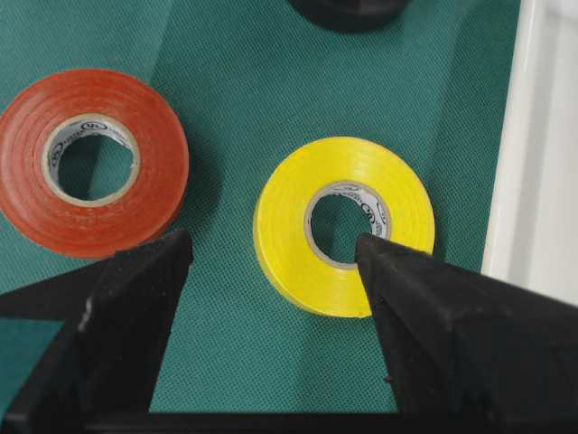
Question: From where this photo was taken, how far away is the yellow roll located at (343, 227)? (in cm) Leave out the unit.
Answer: 25.6

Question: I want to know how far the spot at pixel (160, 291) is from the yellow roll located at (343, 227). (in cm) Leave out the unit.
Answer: 13.9

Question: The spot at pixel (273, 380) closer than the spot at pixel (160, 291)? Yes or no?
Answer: No.

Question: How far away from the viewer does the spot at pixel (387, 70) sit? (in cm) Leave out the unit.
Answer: 27.2

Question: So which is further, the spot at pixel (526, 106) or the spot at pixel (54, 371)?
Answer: spot at pixel (526, 106)

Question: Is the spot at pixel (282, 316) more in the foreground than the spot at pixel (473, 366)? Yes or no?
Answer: No.

